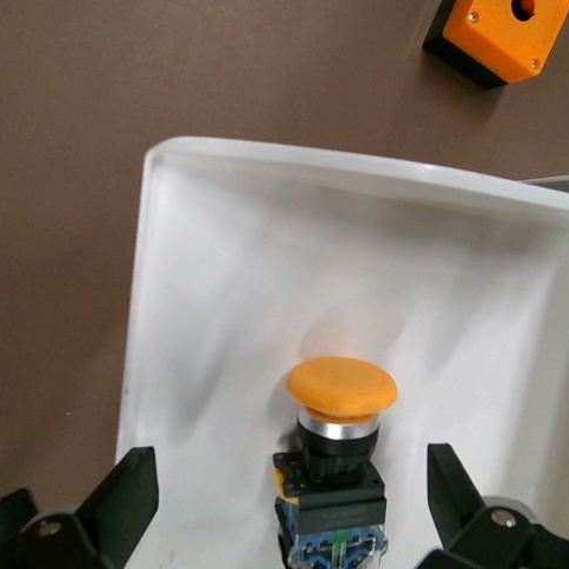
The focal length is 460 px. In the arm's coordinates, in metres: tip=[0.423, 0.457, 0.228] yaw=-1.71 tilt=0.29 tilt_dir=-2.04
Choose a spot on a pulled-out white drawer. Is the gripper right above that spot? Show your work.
Pulled-out white drawer: at (213, 307)
Spot straight below the gripper: (273, 407)
Gap right in the picture: about -0.023 m
Gap up in the picture: about 0.049 m
Picture right, in the arm's axes = (cos(yaw), sin(yaw)) = (cos(-1.71), sin(-1.71)) = (-0.139, -0.990)
Picture up, in the arm's axes = (-sin(yaw), cos(yaw)) = (0.990, -0.139)
Move = gap right * picture right + gap up * picture up = -0.023 * (-0.139, -0.990) + 0.049 * (0.990, -0.139) = (0.052, 0.016) m
New position = tip + move = (0.423, 0.457) + (0.052, 0.016) = (0.475, 0.473) m
Length of the move = sqrt(0.052^2 + 0.016^2) = 0.054 m
Lined up (within 0.02 m)? 0.054 >= 0.02, so no
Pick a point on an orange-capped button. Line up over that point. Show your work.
Orange-capped button: at (340, 455)
Spot straight below the gripper: (273, 407)
Gap right in the picture: about 0.023 m
Gap up in the picture: about -0.015 m
Picture right, in the arm's axes = (cos(yaw), sin(yaw)) = (cos(-1.71), sin(-1.71)) = (-0.139, -0.990)
Picture up, in the arm's axes = (-sin(yaw), cos(yaw)) = (0.990, -0.139)
Move = gap right * picture right + gap up * picture up = 0.023 * (-0.139, -0.990) + (-0.015) * (0.990, -0.139) = (-0.018, -0.021) m
New position = tip + move = (0.423, 0.457) + (-0.018, -0.021) = (0.405, 0.436) m
Length of the move = sqrt((-0.018)^2 + (-0.021)^2) = 0.028 m
Already lined up (within 0.02 m)? 0.028 >= 0.02, so no
